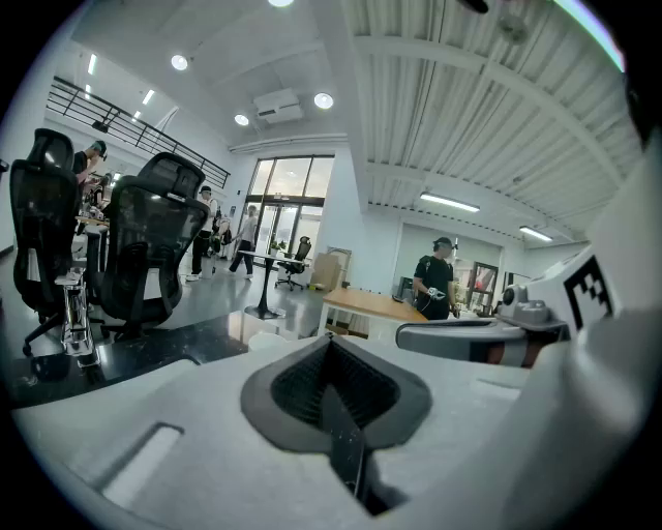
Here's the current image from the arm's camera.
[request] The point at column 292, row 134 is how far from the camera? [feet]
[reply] 13.7 ft
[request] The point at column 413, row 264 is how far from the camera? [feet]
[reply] 14.0 ft
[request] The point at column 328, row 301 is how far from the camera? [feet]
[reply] 4.8 ft
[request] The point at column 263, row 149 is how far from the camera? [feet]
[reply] 16.1 ft
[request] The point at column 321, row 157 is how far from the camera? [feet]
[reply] 16.2 ft
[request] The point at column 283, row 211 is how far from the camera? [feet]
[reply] 17.1 ft
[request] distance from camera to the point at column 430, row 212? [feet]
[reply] 13.2 ft
